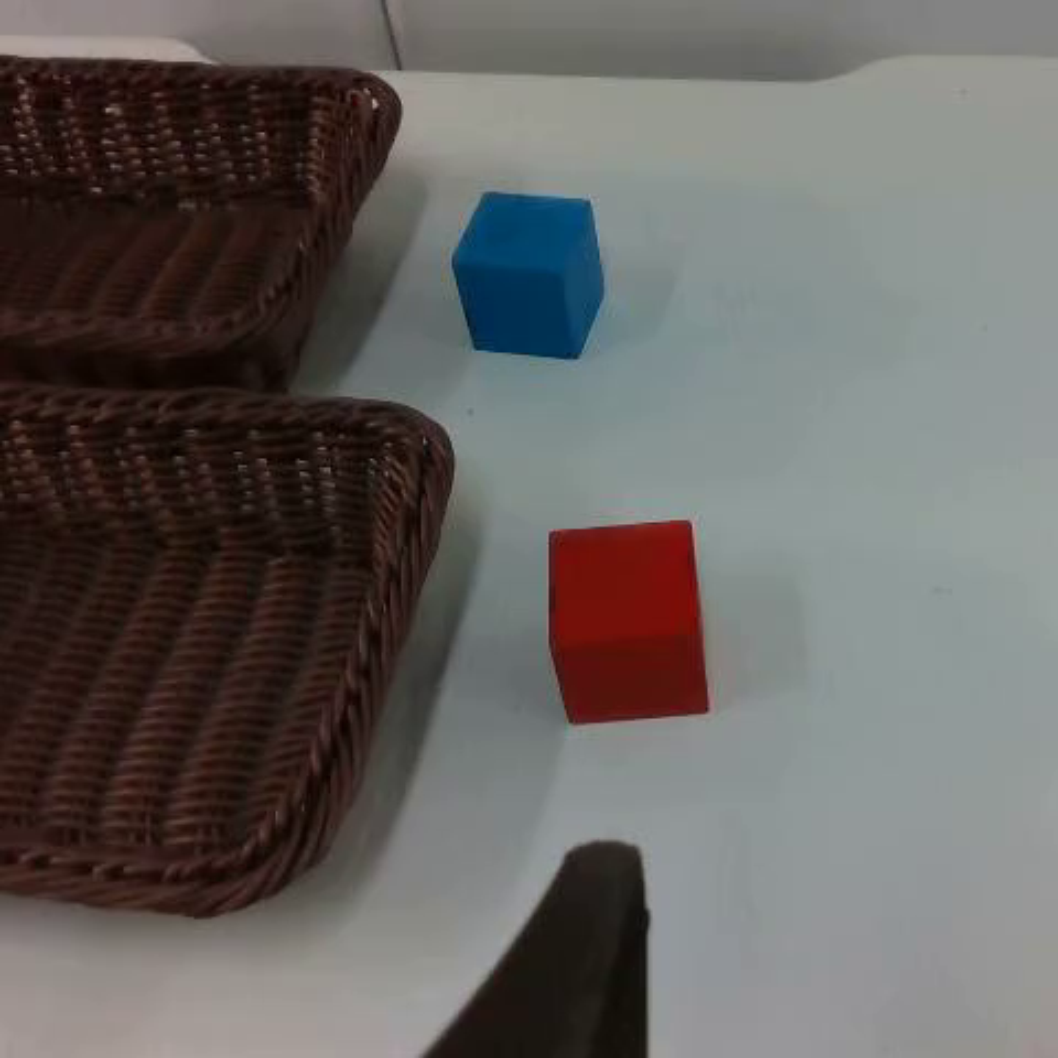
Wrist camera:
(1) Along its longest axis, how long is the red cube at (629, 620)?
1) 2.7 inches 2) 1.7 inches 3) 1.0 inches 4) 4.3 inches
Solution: 1
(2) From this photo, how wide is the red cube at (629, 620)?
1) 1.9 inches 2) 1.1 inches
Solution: 1
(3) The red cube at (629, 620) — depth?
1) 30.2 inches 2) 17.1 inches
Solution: 2
